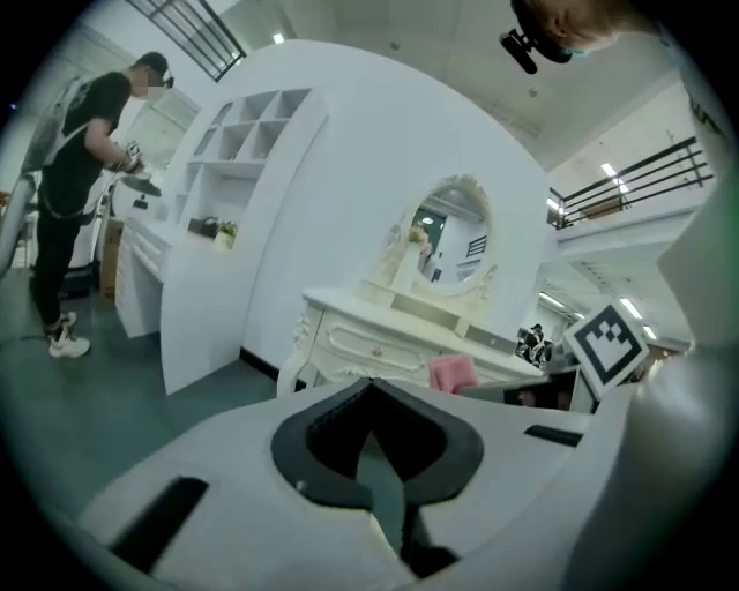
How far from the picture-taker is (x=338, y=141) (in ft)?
3.042

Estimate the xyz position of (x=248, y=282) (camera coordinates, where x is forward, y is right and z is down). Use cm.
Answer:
(97.3, -76.9, -6.8)

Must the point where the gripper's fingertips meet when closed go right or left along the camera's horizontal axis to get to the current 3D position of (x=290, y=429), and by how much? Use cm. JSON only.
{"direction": "left", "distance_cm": 3.7}

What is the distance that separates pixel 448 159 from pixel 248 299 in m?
1.569

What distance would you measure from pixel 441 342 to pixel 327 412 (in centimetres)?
52.1

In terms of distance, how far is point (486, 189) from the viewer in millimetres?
861

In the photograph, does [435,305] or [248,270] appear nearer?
[435,305]

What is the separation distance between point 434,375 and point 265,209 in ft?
3.759

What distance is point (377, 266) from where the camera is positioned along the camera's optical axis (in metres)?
0.954

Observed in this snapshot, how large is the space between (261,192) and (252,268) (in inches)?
18.17

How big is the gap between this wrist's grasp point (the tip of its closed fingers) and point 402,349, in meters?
0.444

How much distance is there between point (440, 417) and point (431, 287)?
888 millimetres

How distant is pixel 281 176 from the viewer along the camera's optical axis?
0.870m

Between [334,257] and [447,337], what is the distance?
28.41 inches

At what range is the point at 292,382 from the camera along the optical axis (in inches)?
22.27

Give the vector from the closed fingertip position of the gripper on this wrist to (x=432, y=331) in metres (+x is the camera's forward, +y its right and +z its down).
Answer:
(0.490, 0.218, 0.088)

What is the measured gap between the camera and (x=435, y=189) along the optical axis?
0.873 m

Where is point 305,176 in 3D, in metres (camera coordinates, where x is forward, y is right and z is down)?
(0.965, -0.418, -0.759)

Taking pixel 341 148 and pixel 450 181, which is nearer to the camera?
pixel 450 181

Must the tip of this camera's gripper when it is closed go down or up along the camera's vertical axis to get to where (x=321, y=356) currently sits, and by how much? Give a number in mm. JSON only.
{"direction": "down", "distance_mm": 160}

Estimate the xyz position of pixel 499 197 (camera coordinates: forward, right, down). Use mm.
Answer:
(854, 804, -592)

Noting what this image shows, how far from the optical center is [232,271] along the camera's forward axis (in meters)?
0.821

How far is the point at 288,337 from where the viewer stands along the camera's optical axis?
1033 millimetres

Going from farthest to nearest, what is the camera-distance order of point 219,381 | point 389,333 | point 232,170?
point 232,170, point 219,381, point 389,333

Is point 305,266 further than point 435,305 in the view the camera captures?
Yes

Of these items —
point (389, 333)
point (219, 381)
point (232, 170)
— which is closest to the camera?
point (389, 333)

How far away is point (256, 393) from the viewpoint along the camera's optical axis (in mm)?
866
